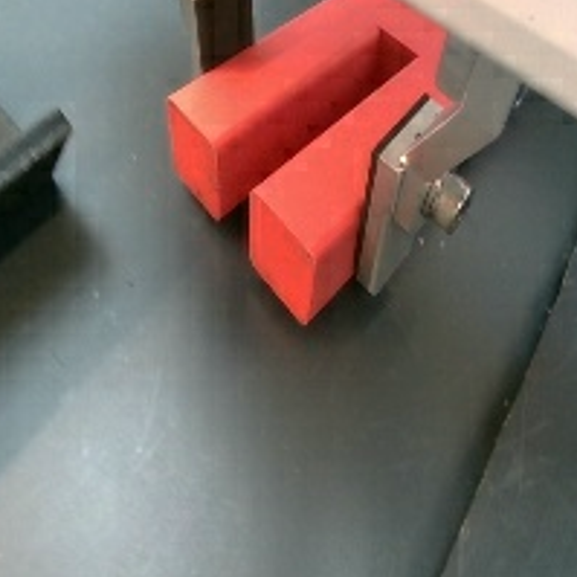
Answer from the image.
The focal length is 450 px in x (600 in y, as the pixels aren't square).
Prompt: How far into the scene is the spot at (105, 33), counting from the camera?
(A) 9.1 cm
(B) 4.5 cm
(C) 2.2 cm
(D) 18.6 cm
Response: D

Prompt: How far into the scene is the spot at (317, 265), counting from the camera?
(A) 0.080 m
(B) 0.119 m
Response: B

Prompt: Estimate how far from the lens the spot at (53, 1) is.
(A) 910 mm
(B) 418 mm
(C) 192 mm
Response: C

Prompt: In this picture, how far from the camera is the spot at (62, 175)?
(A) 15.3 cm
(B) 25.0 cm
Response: A

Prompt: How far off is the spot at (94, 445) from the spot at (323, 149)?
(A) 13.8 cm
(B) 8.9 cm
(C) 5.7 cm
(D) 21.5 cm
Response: B

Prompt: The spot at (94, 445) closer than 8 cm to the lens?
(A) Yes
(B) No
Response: B

